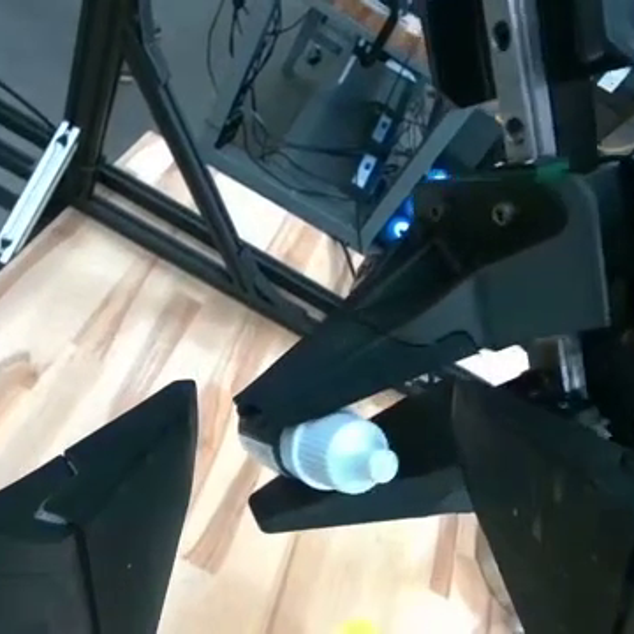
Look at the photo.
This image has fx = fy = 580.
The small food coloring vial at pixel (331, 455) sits 0.9cm from the gripper's fingertips.
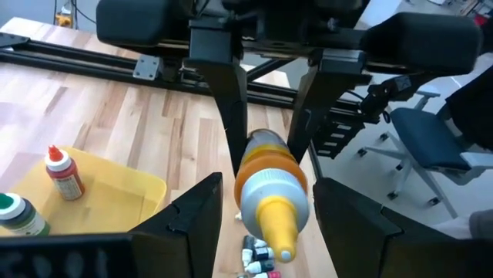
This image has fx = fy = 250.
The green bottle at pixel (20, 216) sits 35.5cm from the gripper's fingertips.
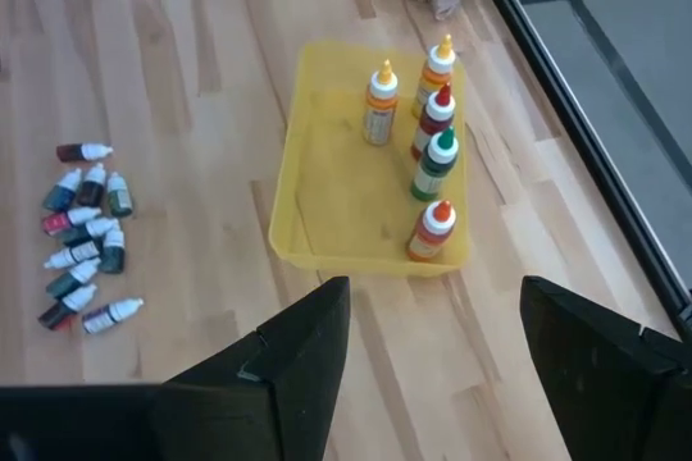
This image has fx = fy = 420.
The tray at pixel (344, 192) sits 37.5cm from the gripper's fingertips.
